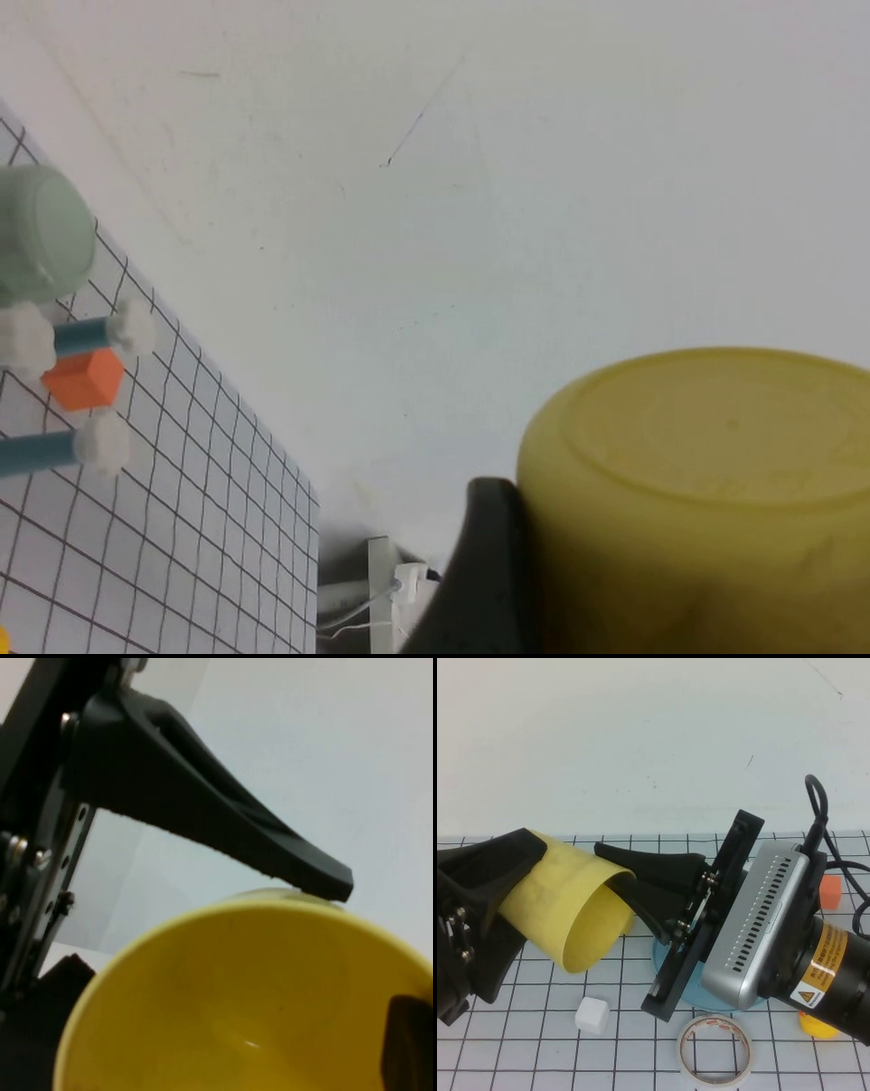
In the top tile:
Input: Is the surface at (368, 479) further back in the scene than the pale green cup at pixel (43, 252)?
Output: yes
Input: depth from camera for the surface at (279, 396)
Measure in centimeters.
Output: 96.4 cm
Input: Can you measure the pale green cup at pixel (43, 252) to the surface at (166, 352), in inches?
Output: 17.0 in
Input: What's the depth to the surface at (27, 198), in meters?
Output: 0.380 m
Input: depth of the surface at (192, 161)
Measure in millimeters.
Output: 677 mm
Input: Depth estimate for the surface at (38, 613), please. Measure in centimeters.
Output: 56.6 cm
